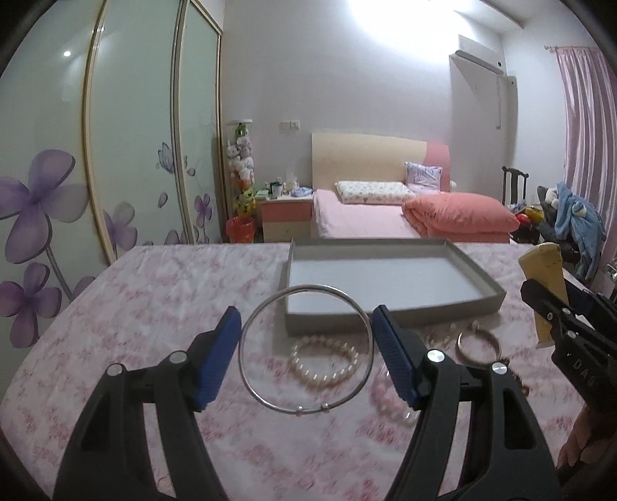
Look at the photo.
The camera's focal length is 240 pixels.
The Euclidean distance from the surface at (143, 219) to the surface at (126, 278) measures 83.9 cm.
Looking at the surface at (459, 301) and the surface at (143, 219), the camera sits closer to the surface at (459, 301).
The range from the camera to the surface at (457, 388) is 5.5 cm.
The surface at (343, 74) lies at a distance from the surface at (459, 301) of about 235.8 cm.
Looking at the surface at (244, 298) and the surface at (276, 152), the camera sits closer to the surface at (244, 298).
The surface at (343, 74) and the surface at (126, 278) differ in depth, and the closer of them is the surface at (126, 278).
